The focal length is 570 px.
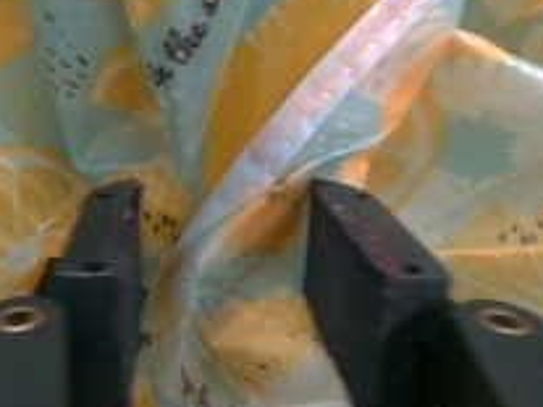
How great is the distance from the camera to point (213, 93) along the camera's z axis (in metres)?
0.095

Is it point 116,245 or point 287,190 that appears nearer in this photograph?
point 116,245

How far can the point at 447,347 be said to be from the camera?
7.4 cm

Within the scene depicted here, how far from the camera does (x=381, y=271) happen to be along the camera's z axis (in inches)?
3.06

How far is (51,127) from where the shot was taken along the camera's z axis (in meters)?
0.103

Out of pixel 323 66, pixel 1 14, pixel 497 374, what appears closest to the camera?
pixel 497 374

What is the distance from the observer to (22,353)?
0.060m

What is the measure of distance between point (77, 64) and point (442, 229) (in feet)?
0.268

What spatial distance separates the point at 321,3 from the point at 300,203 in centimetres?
3.4

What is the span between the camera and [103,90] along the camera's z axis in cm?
10.1

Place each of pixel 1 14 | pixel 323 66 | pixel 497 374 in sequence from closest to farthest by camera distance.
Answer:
pixel 497 374, pixel 323 66, pixel 1 14

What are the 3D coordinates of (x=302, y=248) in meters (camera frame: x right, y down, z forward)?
(0.005, 0.008, 0.107)

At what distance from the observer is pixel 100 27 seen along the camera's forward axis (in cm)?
11.3

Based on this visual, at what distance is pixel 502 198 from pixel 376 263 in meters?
0.053

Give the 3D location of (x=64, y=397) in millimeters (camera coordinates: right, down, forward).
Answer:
(-21, 20, 55)

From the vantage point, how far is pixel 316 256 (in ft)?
0.325

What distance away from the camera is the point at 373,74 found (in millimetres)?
97

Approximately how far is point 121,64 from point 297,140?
0.036m

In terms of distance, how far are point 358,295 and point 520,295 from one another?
0.047 meters

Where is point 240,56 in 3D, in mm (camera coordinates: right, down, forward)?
(-5, -24, 93)

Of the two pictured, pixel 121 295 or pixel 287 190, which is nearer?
pixel 121 295

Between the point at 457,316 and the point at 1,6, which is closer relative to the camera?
the point at 457,316
